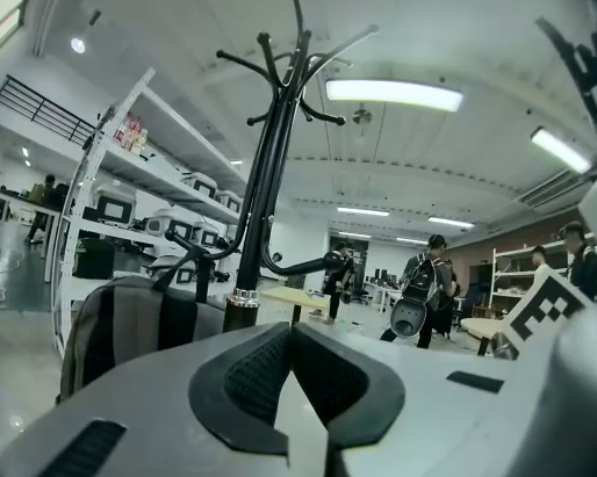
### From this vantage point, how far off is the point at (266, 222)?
About 0.247 meters.

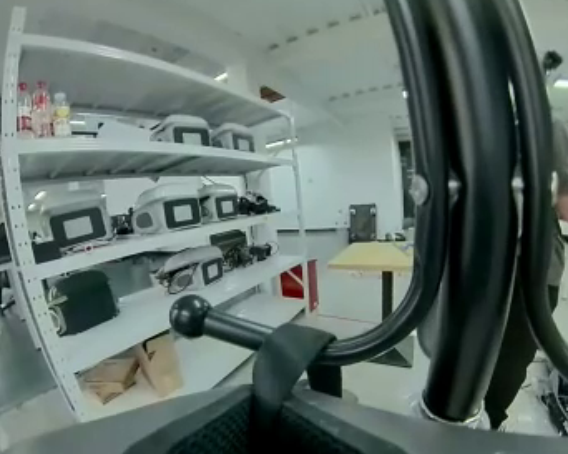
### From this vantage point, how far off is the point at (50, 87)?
About 0.851 meters.

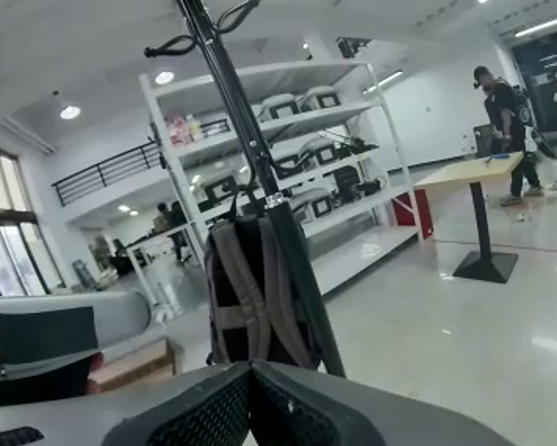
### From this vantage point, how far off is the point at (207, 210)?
About 1.492 meters.

